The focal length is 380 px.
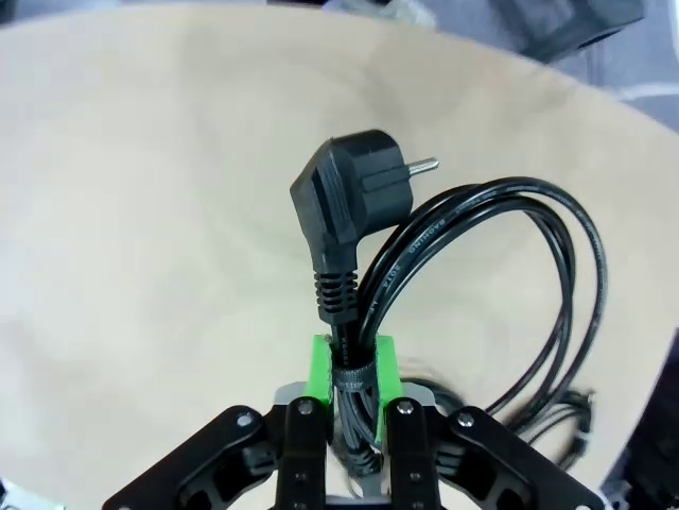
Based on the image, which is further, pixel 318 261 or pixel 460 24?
pixel 460 24

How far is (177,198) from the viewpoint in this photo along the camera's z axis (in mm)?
272

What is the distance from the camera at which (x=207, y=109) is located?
257 millimetres

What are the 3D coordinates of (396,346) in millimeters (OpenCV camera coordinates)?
(46, 72, 318)

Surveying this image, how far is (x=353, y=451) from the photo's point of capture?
148 millimetres

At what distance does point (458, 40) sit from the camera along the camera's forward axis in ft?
0.837

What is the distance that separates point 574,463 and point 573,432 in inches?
2.68

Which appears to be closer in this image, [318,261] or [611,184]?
[318,261]

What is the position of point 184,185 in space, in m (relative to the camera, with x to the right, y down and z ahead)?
(-0.119, -0.058, 0.270)

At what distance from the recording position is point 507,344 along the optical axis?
328 mm

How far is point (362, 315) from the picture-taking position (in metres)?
0.135

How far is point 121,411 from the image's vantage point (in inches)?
12.53

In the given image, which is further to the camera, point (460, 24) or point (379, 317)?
point (460, 24)

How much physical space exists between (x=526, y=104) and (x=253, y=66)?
21.8 cm

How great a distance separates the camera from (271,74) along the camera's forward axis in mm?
254

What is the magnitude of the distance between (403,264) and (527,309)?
0.799ft

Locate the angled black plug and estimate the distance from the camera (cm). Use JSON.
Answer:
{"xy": [355, 196], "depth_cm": 11.8}

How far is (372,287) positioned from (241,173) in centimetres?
17.8
